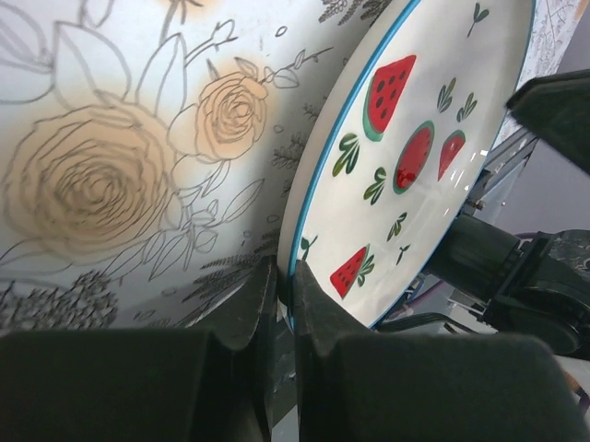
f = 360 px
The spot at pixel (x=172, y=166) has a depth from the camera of 99 millimeters.
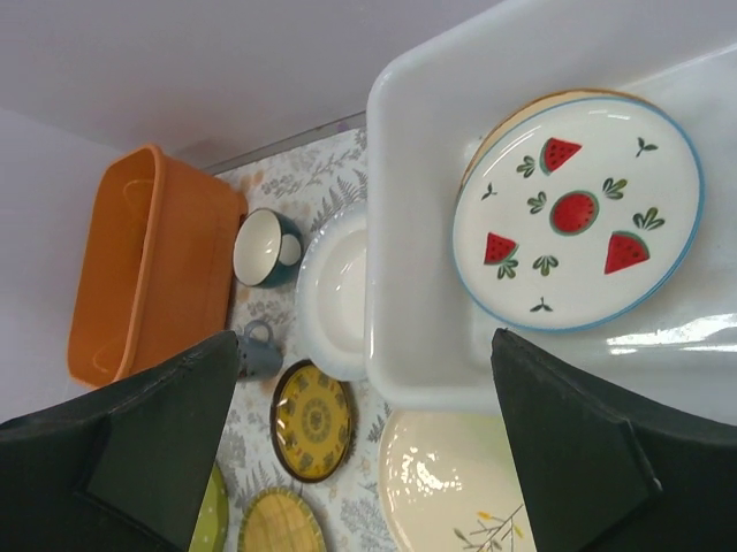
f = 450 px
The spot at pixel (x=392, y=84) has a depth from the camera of 415 millimeters.
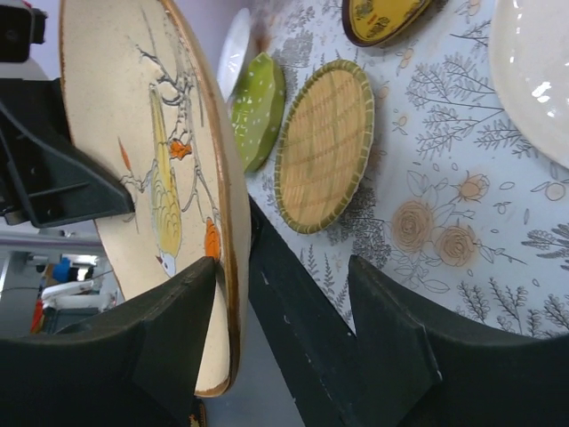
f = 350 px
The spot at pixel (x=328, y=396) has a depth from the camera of 323 millimeters.
